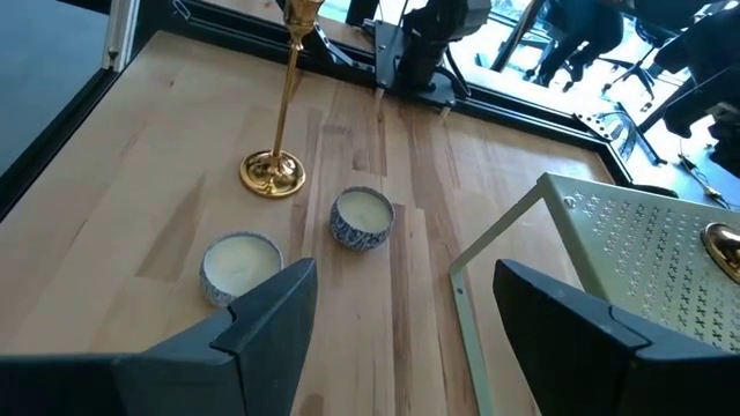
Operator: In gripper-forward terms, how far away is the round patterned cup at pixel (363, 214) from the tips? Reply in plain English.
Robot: I'd say 24.1 centimetres.
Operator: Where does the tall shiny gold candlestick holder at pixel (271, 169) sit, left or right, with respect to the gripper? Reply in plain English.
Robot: For the tall shiny gold candlestick holder at pixel (271, 169), it's left.
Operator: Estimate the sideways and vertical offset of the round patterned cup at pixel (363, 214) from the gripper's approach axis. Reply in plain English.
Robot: The in-plane displacement from the gripper axis to the round patterned cup at pixel (363, 214) amounts to 2.5 centimetres left and 7.6 centimetres down.
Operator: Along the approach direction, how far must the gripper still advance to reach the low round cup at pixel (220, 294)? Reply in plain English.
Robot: Around 13.4 centimetres to go.
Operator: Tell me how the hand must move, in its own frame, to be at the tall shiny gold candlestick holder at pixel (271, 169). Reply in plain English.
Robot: The fingertips will meet the tall shiny gold candlestick holder at pixel (271, 169) after a gripper-frame move of 12.0 centimetres left, 4.0 centimetres down and 27.5 centimetres forward.
